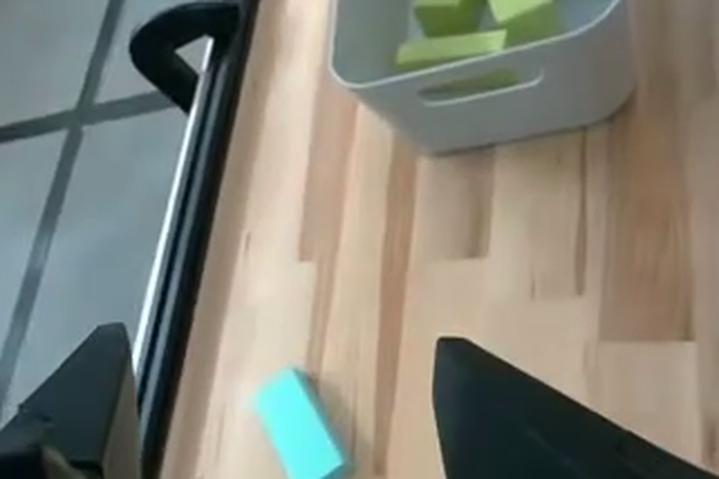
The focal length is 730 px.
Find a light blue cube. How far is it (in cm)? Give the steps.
Location: (287, 406)
Edge pixels: (273, 447), (325, 421)
Size in the image = sqrt((325 - 273)^2 + (447 - 421)^2) = 58 px
Actual size: about 3.0 cm
Distance from the camera = focal length * actual size / size in the image = 730 * 3.0 / 58 = 37.8 cm
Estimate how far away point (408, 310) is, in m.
0.373
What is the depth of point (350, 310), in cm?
39.2
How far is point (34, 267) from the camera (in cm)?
204.3
